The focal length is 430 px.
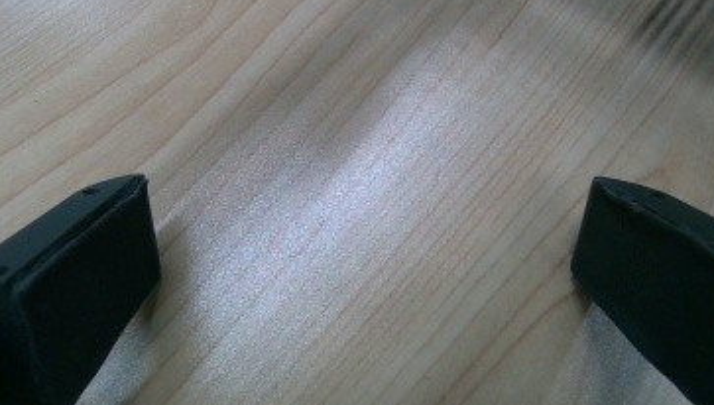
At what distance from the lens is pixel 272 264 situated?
0.10 metres

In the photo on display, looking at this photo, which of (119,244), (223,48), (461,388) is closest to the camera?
(119,244)

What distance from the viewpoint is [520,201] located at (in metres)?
0.11

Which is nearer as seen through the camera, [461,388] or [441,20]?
[461,388]

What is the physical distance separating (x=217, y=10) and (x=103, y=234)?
3.31 inches

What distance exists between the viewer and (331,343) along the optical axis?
0.307 feet

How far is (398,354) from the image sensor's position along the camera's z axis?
94 millimetres

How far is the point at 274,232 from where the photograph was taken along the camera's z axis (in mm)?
102

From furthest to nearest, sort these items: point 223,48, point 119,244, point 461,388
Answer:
point 223,48, point 461,388, point 119,244

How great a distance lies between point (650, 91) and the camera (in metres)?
0.12

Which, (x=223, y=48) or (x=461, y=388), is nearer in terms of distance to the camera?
(x=461, y=388)

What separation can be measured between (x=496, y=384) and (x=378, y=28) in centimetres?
9.8

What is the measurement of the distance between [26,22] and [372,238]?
11.8 cm

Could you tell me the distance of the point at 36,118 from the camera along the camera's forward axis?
108 mm

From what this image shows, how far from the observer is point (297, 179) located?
0.11 meters

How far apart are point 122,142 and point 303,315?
0.07m

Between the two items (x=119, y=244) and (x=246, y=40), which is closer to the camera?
(x=119, y=244)

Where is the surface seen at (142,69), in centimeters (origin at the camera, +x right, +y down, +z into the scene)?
(-6.0, -3.7, 11.5)

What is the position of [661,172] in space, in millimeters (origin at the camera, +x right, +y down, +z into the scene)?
(79, -8, 113)

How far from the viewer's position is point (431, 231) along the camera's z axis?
104 millimetres

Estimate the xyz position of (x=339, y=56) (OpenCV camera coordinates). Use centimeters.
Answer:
(-0.5, -4.2, 12.1)

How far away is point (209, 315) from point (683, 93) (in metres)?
0.14
